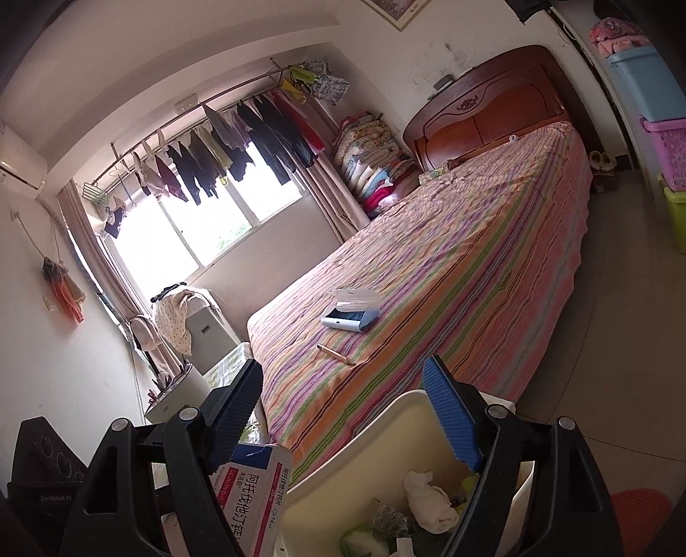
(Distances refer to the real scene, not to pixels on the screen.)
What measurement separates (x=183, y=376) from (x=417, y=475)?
581mm

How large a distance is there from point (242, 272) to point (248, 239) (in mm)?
373

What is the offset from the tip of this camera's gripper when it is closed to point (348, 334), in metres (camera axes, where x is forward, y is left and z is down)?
(0.342, -0.009, 0.041)

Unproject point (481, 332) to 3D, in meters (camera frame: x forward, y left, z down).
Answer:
(0.436, -0.255, 0.075)

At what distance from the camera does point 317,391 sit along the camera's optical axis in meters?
0.373

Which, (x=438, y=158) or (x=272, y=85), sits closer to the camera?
(x=438, y=158)

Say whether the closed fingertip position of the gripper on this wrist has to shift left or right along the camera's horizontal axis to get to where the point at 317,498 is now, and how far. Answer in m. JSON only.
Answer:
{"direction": "left", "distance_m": 0.028}

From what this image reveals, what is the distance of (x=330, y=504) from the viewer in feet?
0.685

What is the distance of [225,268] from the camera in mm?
2650

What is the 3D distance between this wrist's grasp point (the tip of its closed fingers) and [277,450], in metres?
0.095

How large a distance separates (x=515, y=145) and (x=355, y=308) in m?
1.481

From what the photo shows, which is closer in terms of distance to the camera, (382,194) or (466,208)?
(466,208)

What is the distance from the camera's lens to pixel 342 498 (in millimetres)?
214

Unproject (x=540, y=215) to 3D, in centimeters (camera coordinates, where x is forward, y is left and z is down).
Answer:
(54.3, -53.1, -20.5)

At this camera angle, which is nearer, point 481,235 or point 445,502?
point 445,502

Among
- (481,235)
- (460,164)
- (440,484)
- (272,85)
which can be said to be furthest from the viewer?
(272,85)

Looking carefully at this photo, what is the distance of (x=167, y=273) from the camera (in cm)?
239.6

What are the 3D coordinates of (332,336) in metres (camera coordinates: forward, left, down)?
(0.505, 0.022, 0.088)

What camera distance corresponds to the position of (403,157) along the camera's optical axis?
8.100 feet

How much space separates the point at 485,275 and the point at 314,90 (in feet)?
9.083

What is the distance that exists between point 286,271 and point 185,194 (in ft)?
4.630

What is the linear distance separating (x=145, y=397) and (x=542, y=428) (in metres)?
1.759

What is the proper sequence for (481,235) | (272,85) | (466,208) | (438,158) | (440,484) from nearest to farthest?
(440,484)
(481,235)
(466,208)
(438,158)
(272,85)

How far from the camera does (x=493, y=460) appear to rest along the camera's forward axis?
49 millimetres

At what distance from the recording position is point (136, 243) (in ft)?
7.285

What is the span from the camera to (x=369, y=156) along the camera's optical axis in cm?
241.4

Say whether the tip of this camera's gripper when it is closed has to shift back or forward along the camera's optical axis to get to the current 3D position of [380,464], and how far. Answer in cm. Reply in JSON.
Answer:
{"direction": "forward", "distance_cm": 10.3}
